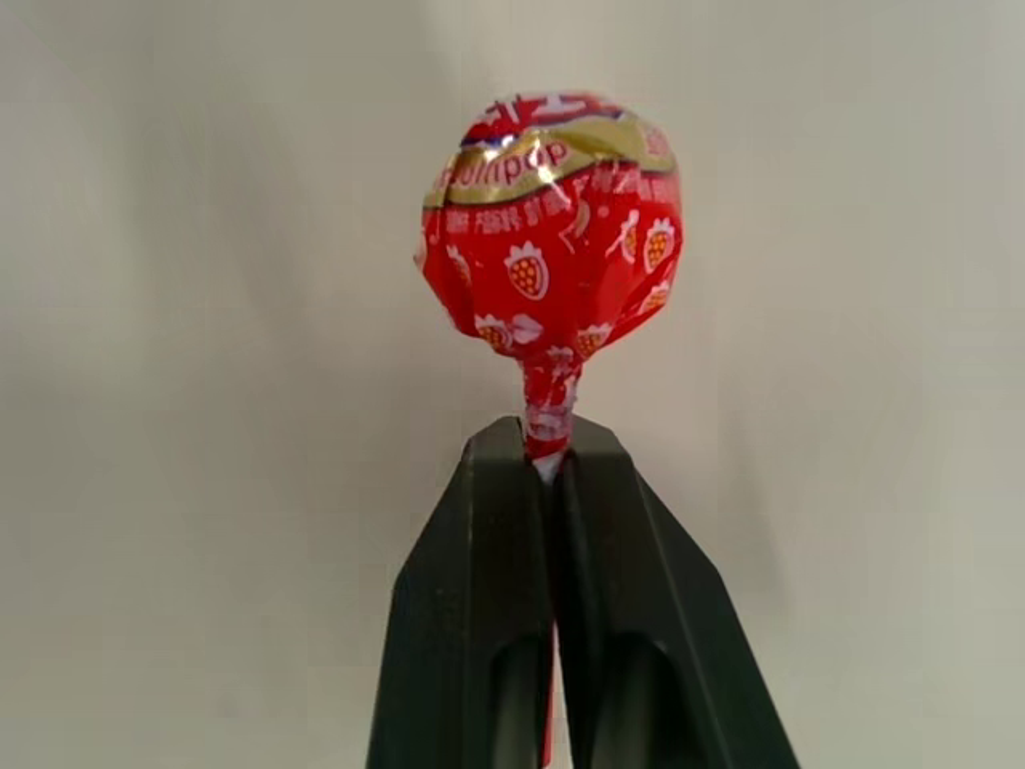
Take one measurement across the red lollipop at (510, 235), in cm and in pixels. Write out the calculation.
Real size ~ 2.8 cm
Endpoints: (436, 184), (640, 325)
Size in the image = sqrt((640 - 436)**2 + (325 - 184)**2) = 248 px
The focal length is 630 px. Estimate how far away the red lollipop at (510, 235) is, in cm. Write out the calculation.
Depth = focal length * real size / size in the image = 630 * 2.8 / 248 = 7.1 cm
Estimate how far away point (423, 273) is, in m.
0.074
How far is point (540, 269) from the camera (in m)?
0.067
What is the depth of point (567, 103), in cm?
7.1
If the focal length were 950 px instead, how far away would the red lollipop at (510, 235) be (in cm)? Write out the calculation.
Depth = focal length * real size / size in the image = 950 * 2.8 / 248 = 10.7 cm
